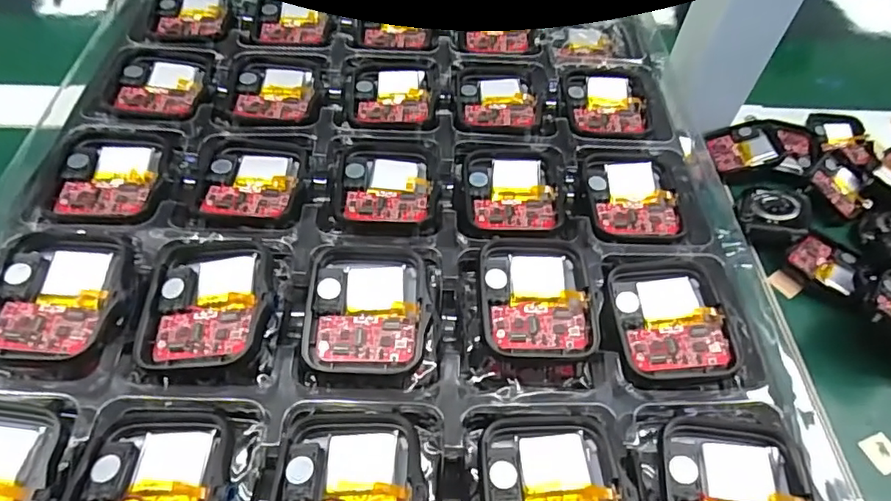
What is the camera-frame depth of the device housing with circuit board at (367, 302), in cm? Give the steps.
Opposite edges: (305, 310), (434, 310)
True size across the line of sight ≈ 4.1 cm
Size in pixels = 434 - 305 = 129 px
Focal length ≈ 550 px
Distance = focal length * true size / size in pixels = 550 * 4.1 / 129 = 17.5 cm
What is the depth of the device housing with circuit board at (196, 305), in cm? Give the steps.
Opposite edges: (144, 307), (273, 307)
True size across the line of sight ≈ 4.0 cm
Size in pixels = 273 - 144 = 129 px
Distance = focal length * true size / size in pixels = 550 * 4.0 / 129 = 17.1 cm
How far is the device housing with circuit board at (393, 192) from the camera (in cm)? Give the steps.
Opposite edges: (339, 185), (435, 185)
True size across the line of sight ≈ 3.7 cm
Size in pixels = 435 - 339 = 96 px
Distance = focal length * true size / size in pixels = 550 * 3.7 / 96 = 21.2 cm
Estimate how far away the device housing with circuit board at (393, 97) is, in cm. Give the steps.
Opposite edges: (353, 97), (433, 97)
True size across the line of sight ≈ 3.6 cm
Size in pixels = 433 - 353 = 80 px
Distance = focal length * true size / size in pixels = 550 * 3.6 / 80 = 24.8 cm
